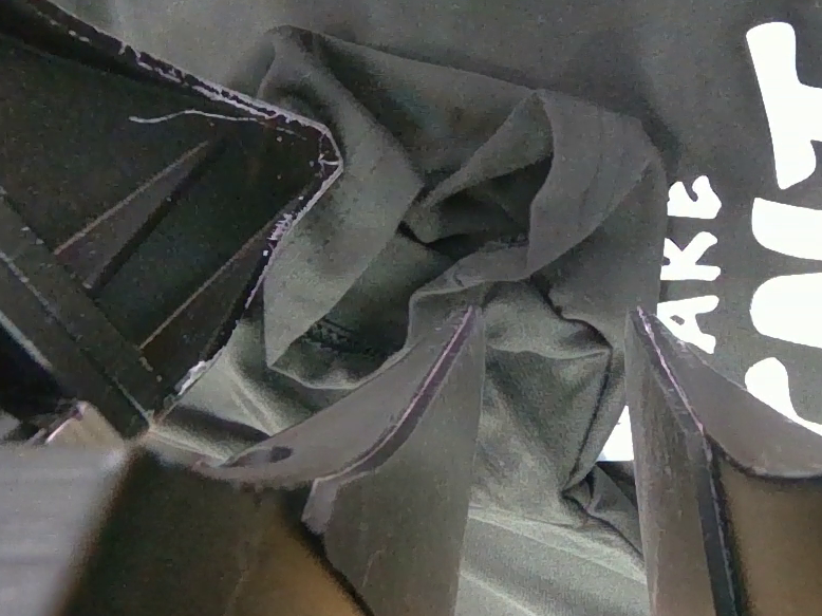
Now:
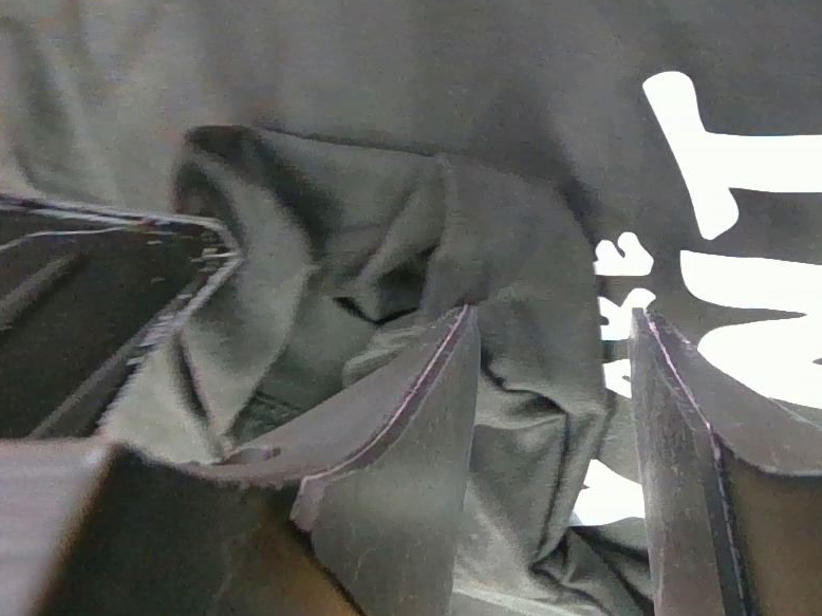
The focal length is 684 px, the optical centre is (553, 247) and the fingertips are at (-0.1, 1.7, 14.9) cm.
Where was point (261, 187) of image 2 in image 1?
[353, 98]
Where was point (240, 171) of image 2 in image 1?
[333, 78]
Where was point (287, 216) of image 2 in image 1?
[384, 132]
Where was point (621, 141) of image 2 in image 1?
[713, 84]
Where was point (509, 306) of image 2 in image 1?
[577, 241]
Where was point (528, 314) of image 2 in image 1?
[595, 249]
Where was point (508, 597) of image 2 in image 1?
[530, 523]
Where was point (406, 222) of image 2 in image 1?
[489, 149]
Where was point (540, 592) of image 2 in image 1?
[566, 517]
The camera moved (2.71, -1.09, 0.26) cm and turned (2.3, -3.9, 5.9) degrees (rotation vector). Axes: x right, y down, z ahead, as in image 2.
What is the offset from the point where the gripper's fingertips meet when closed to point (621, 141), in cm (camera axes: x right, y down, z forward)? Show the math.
In image 1: (713, 84)
Lens distortion: small
Without the rotation = (713, 84) rotated by (-2.3, 3.9, -5.9) degrees = (745, 92)
Disparity in x = 745 - 621 = 124 px
Pixels from centre = 745 - 553 = 192 px
Depth = (focal length * move right - pixels from centre * move ahead) / disparity = (684 * 2.71 - 192 * 0.26) / 124 = (1853.64 - 49.92) / 124 = 1803.72 / 124 = 14.5 cm
Right of the camera = (x - centre x) * depth / focal length = (621 - 553) * 14.5 / 684 = 1.4 cm
Down from the camera = (y - centre y) * depth / focal length = (141 - 247) * 14.5 / 684 = -2.2 cm
Offset = (right, down, depth) - fingertips = (1.4, -2.2, 14.5) - (-0.1, 1.7, 14.9) = (1.5, -3.9, -0.4) cm
Is that point where the fingertips would close? no
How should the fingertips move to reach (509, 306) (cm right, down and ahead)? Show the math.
In image 1: (577, 241)
Lens distortion: small
Without the rotation = (577, 241) rotated by (-2.3, 3.9, -5.9) degrees = (624, 264)
Disparity in x = 624 - 509 = 115 px
Pixels from centre = 624 - 553 = 71 px
Depth = (focal length * move right - pixels from centre * move ahead) / disparity = (684 * 2.71 - 71 * 0.26) / 115 = (1853.64 - 18.46) / 115 = 1835.18 / 115 = 16.0 cm
Right of the camera = (x - centre x) * depth / focal length = (509 - 553) * 16.0 / 684 = -1.0 cm
Down from the camera = (y - centre y) * depth / focal length = (306 - 247) * 16.0 / 684 = 1.4 cm
Offset = (right, down, depth) - fingertips = (-1.0, 1.4, 16.0) - (-0.1, 1.7, 14.9) = (-0.9, -0.3, 1.1) cm
Is that point where the fingertips would close? maybe
